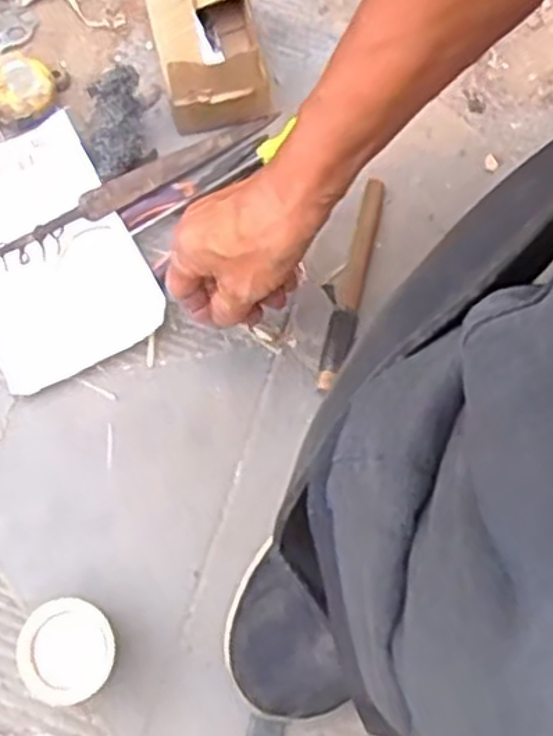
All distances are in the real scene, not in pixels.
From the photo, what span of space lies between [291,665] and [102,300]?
10.53 inches

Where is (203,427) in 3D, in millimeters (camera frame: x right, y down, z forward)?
(-53, 39, 620)

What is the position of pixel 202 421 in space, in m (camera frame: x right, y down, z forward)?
(-0.054, 0.035, 0.621)

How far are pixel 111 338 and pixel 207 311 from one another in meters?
0.087

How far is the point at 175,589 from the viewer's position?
580 mm

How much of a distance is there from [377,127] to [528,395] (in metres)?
0.297

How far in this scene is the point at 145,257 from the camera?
0.634m

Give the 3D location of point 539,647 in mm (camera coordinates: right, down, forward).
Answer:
(39, 41, 143)

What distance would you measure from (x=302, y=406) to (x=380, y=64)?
0.276m

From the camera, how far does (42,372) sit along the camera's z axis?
23.52 inches

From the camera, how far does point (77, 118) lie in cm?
68.2

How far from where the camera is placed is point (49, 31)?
0.702m

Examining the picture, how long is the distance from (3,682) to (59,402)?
0.586ft

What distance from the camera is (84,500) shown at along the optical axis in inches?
23.34

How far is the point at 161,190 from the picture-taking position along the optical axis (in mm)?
650

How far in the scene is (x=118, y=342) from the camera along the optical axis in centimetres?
60.5

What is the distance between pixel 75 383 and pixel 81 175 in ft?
0.512

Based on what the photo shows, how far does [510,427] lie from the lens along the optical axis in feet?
0.560
